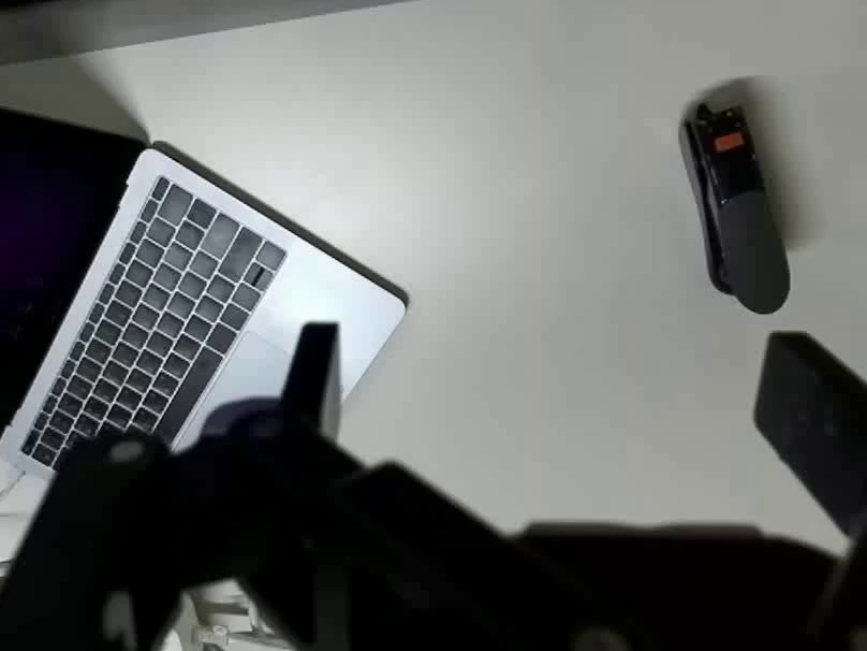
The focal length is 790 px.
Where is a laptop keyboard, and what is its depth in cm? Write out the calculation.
Pixel: (191, 276)
Endpoints: (89, 313), (212, 376)
Apparent span = √((212 - 89)² + (376 - 313)²) = 138 px
Actual span ≈ 10.4 cm
Depth = focal length · actual span / apparent span = 790 · 10.4 / 138 = 59.5 cm
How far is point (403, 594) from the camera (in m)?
0.082
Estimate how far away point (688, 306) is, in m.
0.563
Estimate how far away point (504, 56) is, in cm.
51.2
